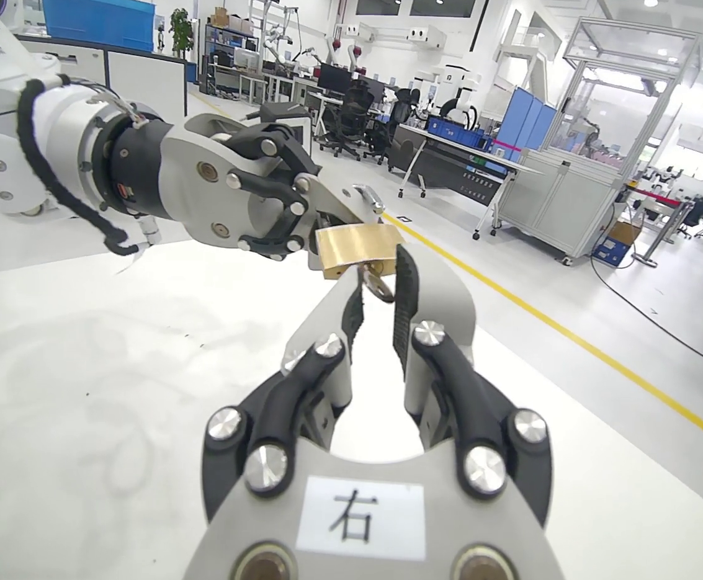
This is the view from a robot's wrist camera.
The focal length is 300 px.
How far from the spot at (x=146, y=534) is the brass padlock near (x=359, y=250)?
Looks like 24.3 cm.

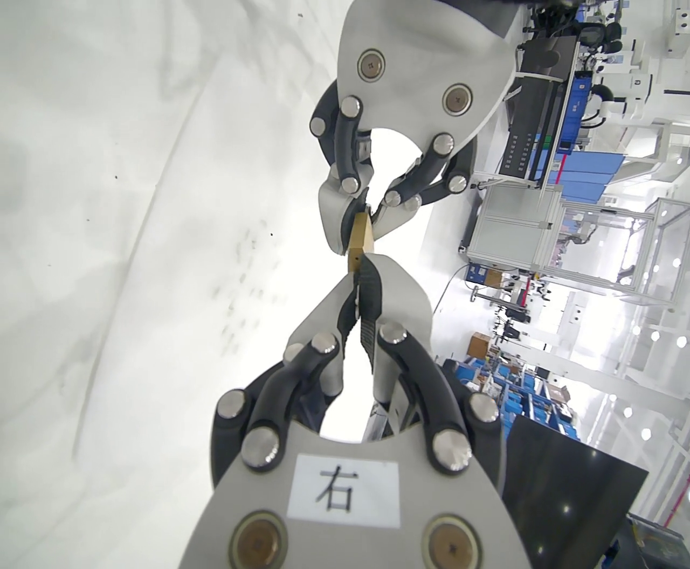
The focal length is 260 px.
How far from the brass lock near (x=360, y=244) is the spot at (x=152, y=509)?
Looks like 29.7 cm.

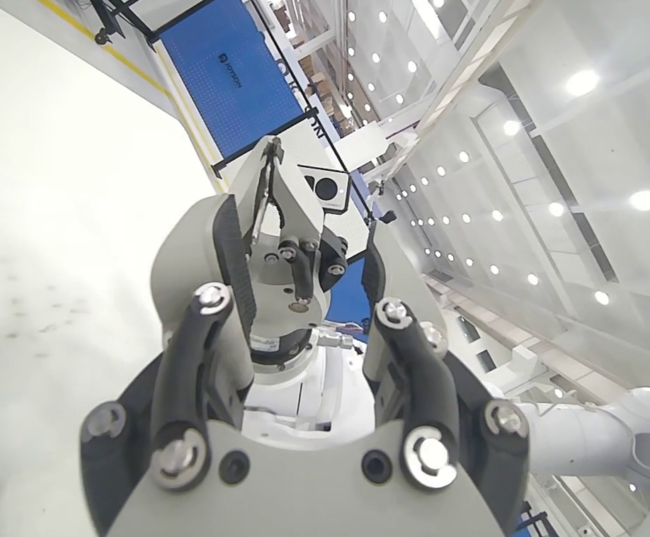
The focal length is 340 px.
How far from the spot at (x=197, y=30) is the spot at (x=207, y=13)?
Looks like 18.2 cm.

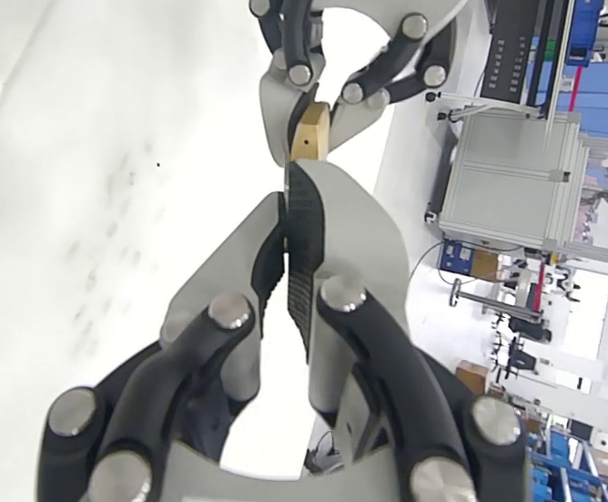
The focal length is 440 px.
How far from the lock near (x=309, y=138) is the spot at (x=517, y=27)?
Looks like 320.1 cm.

